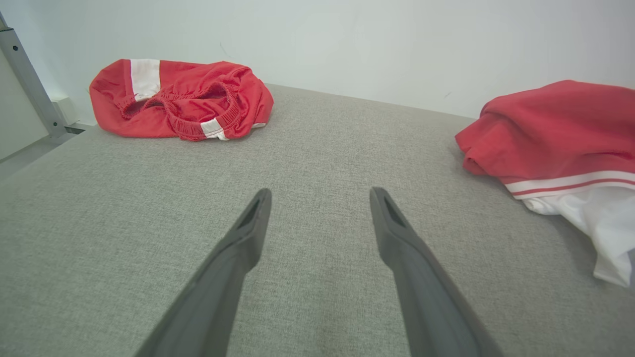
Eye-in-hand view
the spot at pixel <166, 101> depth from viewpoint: 0.30 m
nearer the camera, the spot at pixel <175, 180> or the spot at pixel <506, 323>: The spot at pixel <506, 323>
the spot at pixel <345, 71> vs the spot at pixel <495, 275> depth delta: 0.44 m
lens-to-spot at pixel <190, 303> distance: 0.06 m
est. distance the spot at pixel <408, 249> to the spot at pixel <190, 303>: 0.06 m
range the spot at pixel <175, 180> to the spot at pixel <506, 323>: 0.31 m
